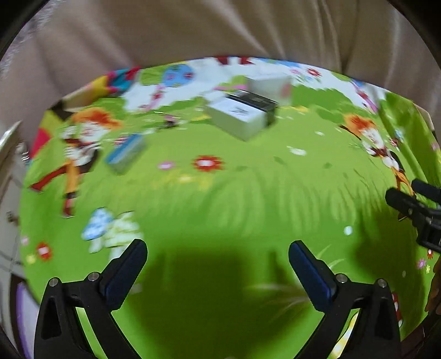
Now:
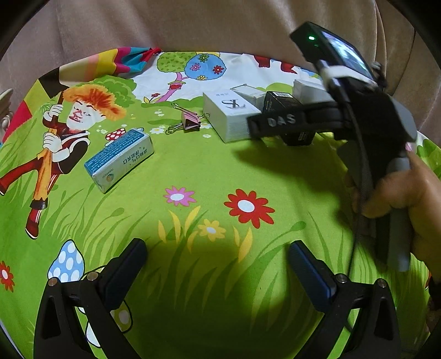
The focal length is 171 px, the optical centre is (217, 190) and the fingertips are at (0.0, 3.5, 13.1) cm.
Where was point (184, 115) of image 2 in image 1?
[167, 118]
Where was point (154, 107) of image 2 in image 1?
[144, 115]
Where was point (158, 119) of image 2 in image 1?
[149, 124]
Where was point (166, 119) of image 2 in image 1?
[154, 123]
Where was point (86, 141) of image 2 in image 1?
[99, 148]
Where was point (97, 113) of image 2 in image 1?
[102, 127]
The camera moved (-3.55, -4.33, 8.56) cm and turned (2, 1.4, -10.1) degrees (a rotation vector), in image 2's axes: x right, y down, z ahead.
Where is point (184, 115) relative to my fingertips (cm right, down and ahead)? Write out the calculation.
Match in image 1: (167, 118)
Lens distortion: too large to triangulate
Estimated depth ≈ 18.5 cm
Right of the camera ≈ -3.9 cm
Down from the camera ≈ -8.8 cm
Offset = (right, down, depth) - fingertips = (-3.9, -8.8, 18.5) - (0.0, 3.5, 13.1) = (-3.9, -12.3, 5.4) cm
Is that point where the fingertips would close? no
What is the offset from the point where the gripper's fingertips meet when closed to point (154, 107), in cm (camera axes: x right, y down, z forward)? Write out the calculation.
Match in image 1: (144, 115)
Lens distortion: too large to triangulate
Estimated depth ≈ 25.2 cm
Right of the camera ≈ -10.8 cm
Down from the camera ≈ -14.3 cm
Offset = (right, down, depth) - fingertips = (-10.8, -14.3, 25.2) - (0.0, 3.5, 13.1) = (-10.8, -17.8, 12.1) cm
Is that point where the fingertips would close? no
